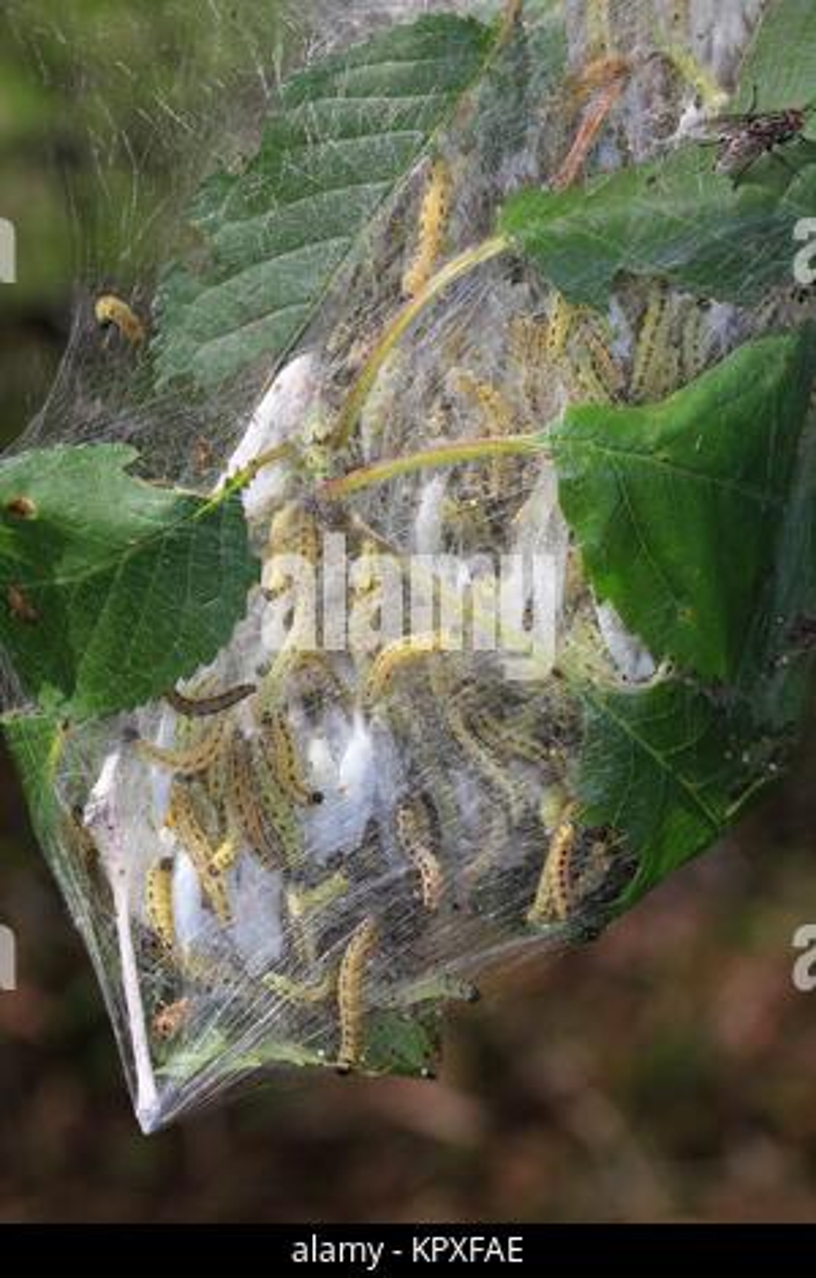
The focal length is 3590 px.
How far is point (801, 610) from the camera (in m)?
0.466
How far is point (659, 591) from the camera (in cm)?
42.4
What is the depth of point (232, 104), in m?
0.458
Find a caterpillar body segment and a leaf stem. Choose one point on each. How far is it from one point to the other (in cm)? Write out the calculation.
Caterpillar body segment: pixel (354, 993), depth ≈ 46.7 cm
Leaf stem: pixel (431, 460), depth ≈ 41.6 cm
Difference in the image plane ≈ 6.8 cm
Depth difference = 46.7 - 41.6 = 5.1 cm
Straight-line distance = √(difference in the image plane² + depth difference²) = √(6.8² + 5.1²) = 8.5 cm
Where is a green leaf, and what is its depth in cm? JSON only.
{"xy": [308, 197], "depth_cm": 42.9}
